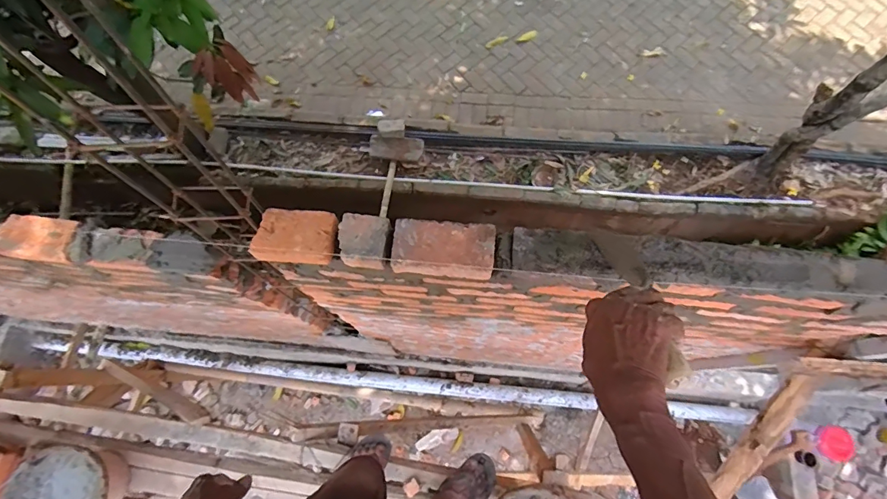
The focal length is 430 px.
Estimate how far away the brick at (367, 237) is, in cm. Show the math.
Opposite edges: (364, 214), (364, 268)
Physical span ~ 8.6 cm
Span in the image = 268 - 214 = 54 px
Distance from the camera = focal length * physical span / span in the image = 430 * 8.6 / 54 = 68.5 cm
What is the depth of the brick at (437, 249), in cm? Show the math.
Opposite edges: (391, 245), (494, 253)
Physical span ~ 16.4 cm
Span in the image = sqrt((494 - 391)**2 + (253 - 245)**2) = 103 px
Distance from the camera = focal length * physical span / span in the image = 430 * 16.4 / 103 = 68.5 cm
